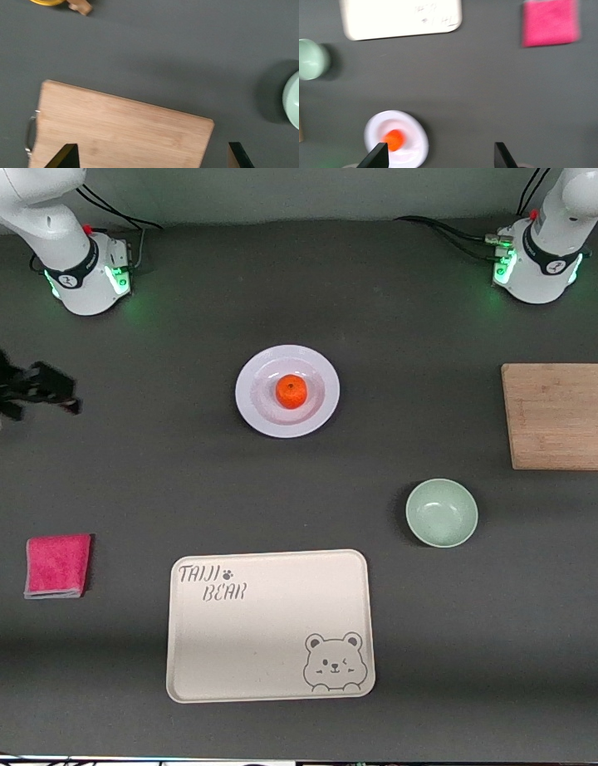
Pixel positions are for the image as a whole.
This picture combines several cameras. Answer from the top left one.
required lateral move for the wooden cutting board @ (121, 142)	left
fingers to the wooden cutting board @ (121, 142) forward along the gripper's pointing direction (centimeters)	32.9
